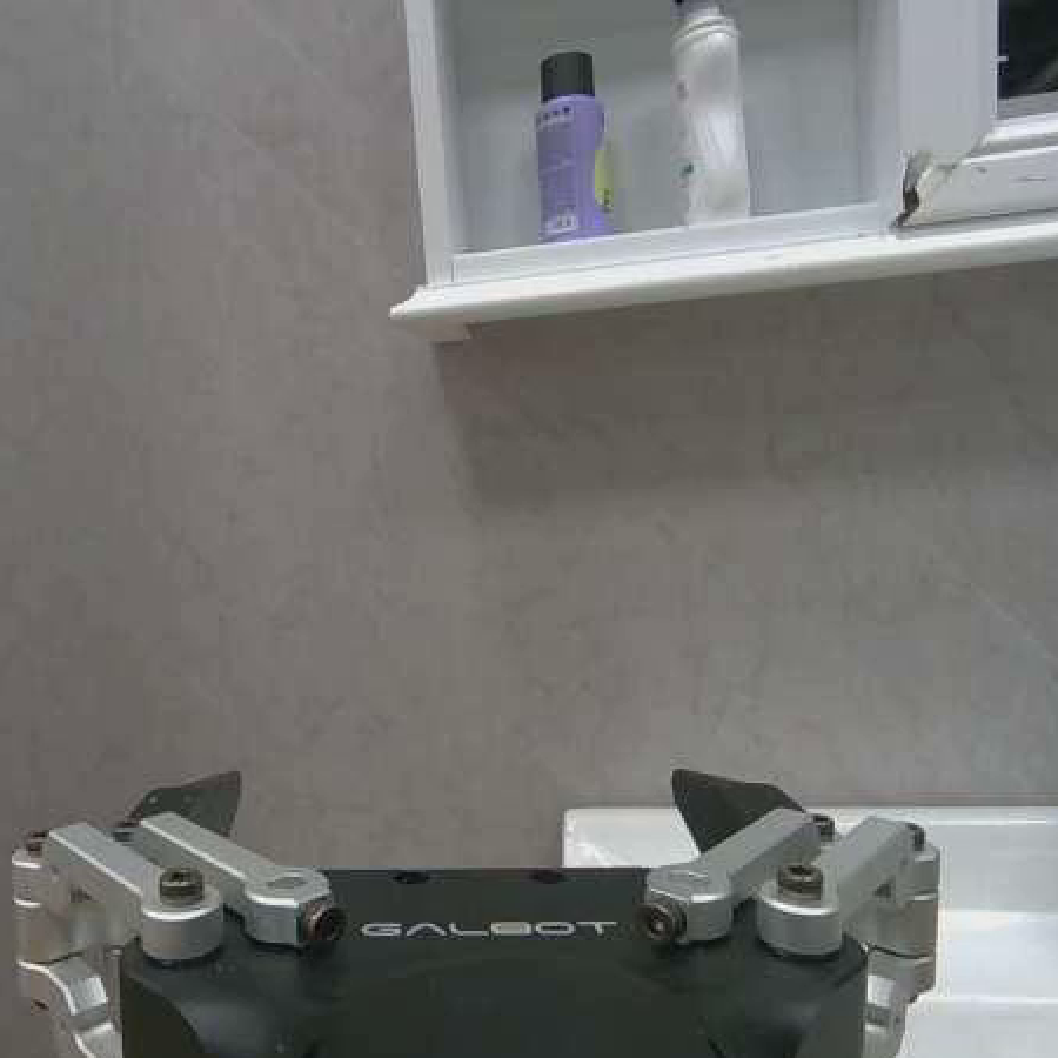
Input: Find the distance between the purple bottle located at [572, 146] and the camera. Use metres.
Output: It's 0.581 m away.
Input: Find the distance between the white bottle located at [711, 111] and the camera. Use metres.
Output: It's 0.552 m away.
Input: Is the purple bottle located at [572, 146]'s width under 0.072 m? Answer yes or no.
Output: yes
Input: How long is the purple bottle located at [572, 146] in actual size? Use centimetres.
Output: My estimate is 11.7 cm.
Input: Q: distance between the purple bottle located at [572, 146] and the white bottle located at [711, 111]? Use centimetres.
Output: Best guess: 8.4 cm.
